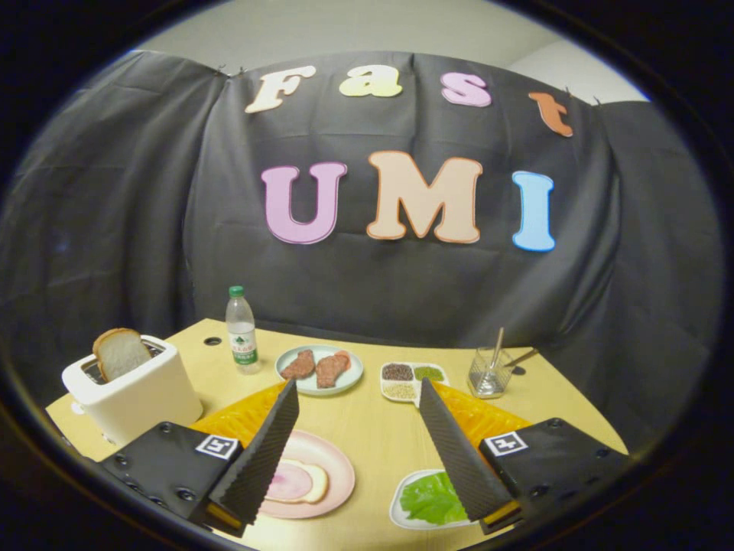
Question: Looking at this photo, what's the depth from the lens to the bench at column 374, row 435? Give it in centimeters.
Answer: 34.9 cm, roughly.

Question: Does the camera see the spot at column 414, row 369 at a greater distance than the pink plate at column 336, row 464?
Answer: yes

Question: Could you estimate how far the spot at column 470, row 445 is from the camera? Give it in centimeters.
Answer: Approximately 6.7 cm.

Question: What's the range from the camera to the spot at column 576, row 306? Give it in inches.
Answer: It's 27.0 in away.

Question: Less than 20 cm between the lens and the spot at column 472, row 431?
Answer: yes

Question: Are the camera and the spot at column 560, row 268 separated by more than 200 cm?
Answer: no

